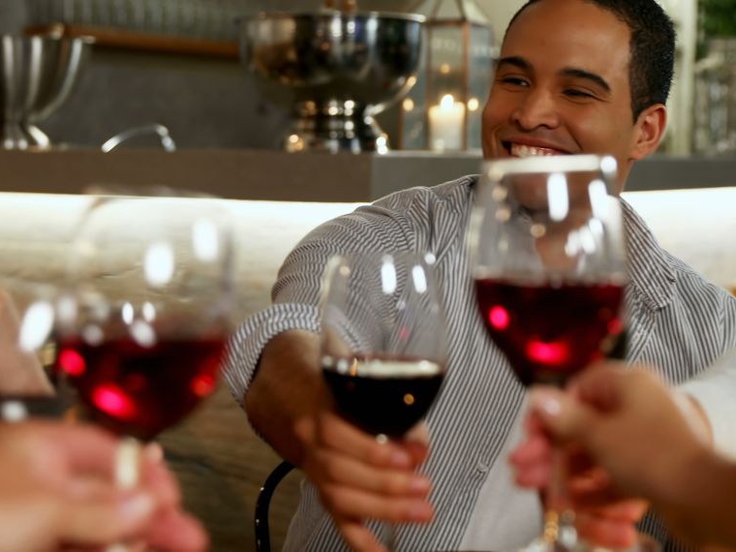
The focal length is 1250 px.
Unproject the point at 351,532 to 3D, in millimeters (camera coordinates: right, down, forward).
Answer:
(-12, 176, 862)

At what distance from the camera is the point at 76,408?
70 cm

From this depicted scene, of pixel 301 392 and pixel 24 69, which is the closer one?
pixel 301 392

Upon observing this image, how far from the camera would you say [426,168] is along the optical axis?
220 cm

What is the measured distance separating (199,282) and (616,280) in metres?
0.28

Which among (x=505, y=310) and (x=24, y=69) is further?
(x=24, y=69)

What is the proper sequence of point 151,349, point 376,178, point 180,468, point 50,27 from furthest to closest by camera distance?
point 50,27, point 180,468, point 376,178, point 151,349

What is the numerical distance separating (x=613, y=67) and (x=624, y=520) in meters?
1.03

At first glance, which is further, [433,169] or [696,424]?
[433,169]

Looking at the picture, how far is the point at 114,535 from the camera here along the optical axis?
0.61 metres

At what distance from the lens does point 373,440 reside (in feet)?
2.75

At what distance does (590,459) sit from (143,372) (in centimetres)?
31

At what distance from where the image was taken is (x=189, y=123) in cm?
506

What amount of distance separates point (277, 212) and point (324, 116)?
0.28 meters

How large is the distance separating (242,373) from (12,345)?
21.5 inches

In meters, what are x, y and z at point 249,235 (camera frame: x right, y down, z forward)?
(-0.22, -0.08, 2.34)

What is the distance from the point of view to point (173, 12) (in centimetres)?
486

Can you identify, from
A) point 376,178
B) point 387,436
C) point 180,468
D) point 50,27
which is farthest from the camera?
point 50,27

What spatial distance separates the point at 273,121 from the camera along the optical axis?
5.37 meters

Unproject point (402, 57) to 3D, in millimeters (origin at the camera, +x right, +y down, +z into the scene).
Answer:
(68, -433, 2487)

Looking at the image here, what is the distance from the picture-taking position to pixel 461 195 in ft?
5.67

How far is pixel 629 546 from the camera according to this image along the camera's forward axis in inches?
33.5

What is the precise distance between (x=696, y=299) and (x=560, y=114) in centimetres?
33
